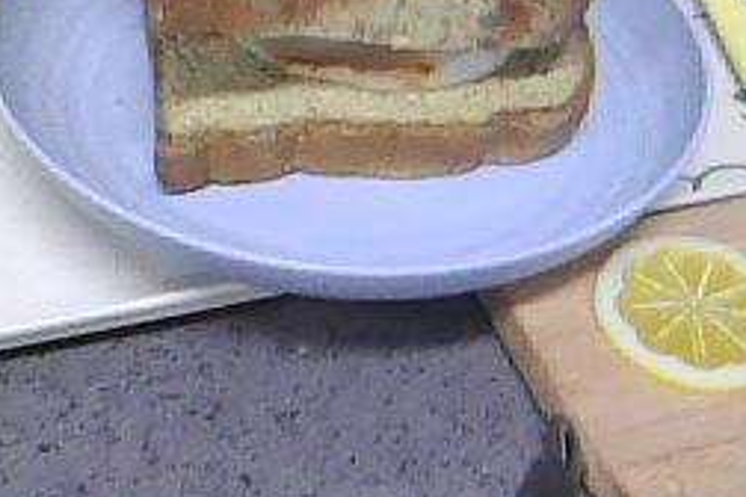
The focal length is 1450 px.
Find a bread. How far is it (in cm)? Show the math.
Location: (238, 119)
Opposite edges: (159, 115), (588, 103)
Size in the image = sqrt((588 - 159)^2 + (115 - 103)^2) = 429 px
Physical size: about 13.1 cm
Depth = focal length * physical size / size in the image = 1450 * 13.1 / 429 = 44.3 cm
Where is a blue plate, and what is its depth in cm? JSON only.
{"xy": [66, 60], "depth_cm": 46.9}
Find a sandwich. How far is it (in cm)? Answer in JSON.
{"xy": [368, 16], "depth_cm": 40.8}
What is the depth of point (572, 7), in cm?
42.8
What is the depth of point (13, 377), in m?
0.40
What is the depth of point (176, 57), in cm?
44.5
